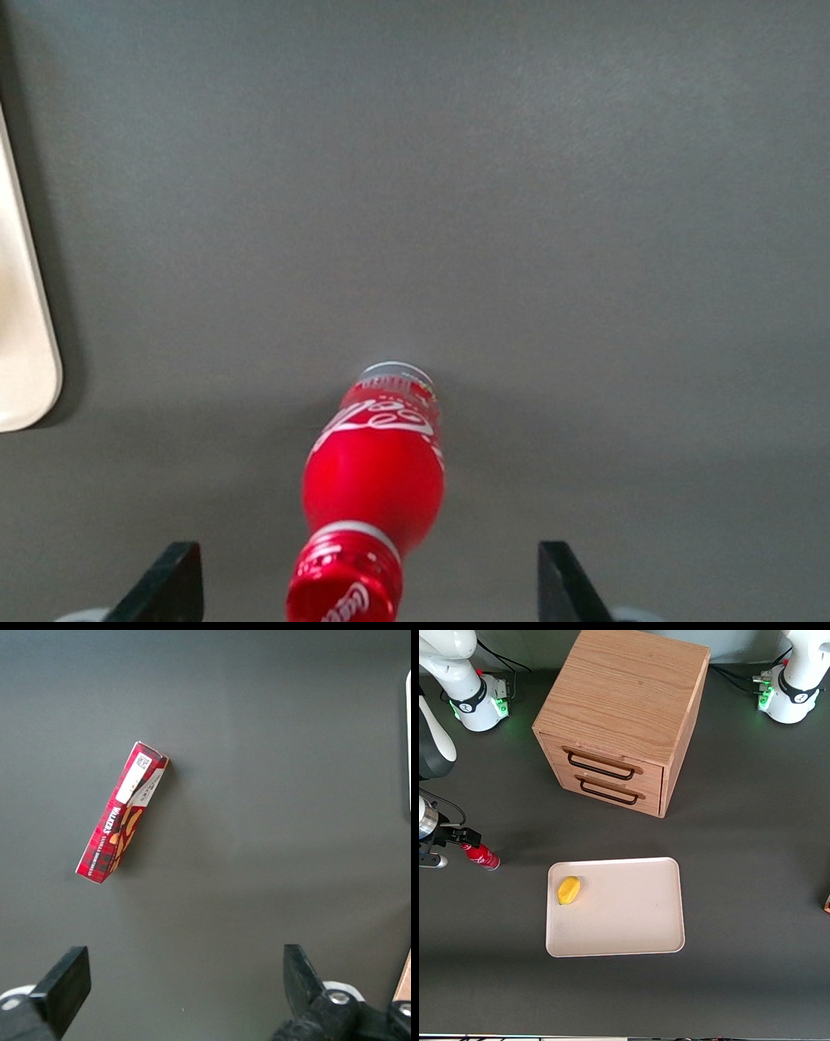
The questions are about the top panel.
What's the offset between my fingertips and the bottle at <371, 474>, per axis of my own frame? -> 0.2 cm to the right, 1.8 cm up, 1.1 cm forward
